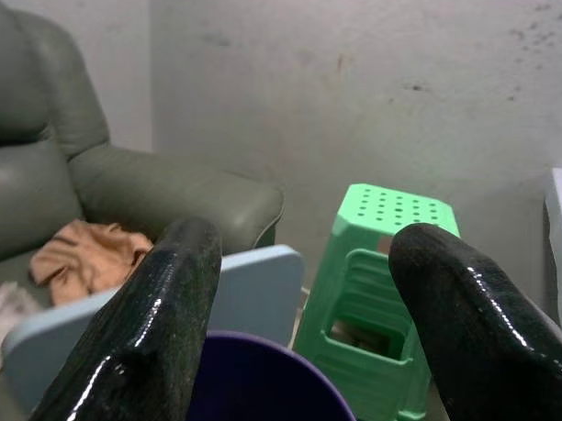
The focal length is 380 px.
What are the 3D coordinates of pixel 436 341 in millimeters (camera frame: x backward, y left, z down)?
(-79, -33, 28)

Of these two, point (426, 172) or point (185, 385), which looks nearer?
point (185, 385)

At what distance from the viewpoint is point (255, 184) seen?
926 millimetres

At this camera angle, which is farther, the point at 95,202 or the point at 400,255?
the point at 95,202

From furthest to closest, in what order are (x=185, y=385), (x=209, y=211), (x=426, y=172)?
(x=426, y=172) → (x=209, y=211) → (x=185, y=385)

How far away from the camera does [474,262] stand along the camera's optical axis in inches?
2.86

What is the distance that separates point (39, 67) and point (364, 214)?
0.865 meters

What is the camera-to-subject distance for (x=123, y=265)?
2.612ft

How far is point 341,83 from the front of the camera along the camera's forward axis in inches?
41.58

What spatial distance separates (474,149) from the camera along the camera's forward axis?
930mm

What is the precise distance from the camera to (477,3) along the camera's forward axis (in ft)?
2.801

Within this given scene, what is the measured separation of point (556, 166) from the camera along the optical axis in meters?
0.862

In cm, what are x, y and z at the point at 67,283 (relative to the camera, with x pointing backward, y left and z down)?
(-73.8, 42.4, 14.6)

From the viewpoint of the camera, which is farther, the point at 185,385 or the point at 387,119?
the point at 387,119

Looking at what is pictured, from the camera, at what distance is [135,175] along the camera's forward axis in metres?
0.921

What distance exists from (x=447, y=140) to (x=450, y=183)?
0.373 ft

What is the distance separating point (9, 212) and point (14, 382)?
0.593 meters

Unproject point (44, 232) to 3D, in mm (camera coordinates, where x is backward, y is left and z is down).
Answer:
(-872, 555, 52)

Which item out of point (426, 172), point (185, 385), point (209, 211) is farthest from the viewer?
point (426, 172)

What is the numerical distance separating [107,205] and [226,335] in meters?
0.610

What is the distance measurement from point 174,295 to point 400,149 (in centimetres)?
103.1

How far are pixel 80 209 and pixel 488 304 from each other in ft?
3.410

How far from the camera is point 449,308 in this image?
7.3 cm
